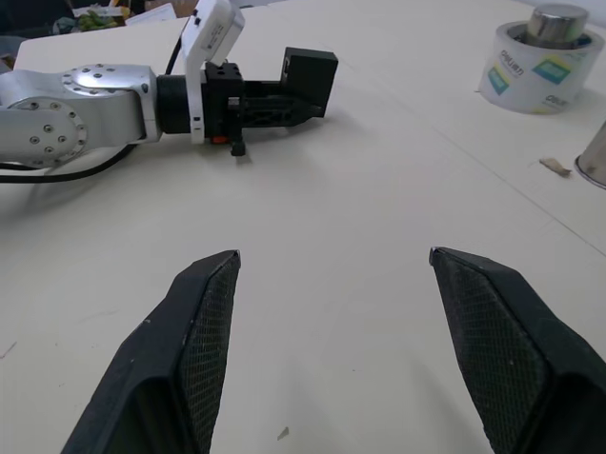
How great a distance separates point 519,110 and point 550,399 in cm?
39.2

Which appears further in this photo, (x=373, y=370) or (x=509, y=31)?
(x=509, y=31)

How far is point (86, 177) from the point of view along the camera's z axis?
0.299 metres

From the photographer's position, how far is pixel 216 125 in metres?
0.307

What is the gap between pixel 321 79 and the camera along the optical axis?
32.3cm

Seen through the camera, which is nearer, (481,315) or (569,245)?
(481,315)

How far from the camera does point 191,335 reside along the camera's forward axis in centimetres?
6.5

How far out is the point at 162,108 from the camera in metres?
0.294

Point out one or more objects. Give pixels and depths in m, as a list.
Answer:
- box (310,79): 0.321 m

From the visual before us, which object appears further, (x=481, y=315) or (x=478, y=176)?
(x=478, y=176)

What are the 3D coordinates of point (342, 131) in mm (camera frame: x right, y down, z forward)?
(36, -87, 343)

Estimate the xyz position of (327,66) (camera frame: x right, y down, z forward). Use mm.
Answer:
(20, -135, 315)

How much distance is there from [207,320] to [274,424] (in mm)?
117

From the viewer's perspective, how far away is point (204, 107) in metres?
0.293

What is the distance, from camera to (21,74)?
0.260 m

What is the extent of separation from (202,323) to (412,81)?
0.426 metres

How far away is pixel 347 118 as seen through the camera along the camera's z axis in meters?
0.361
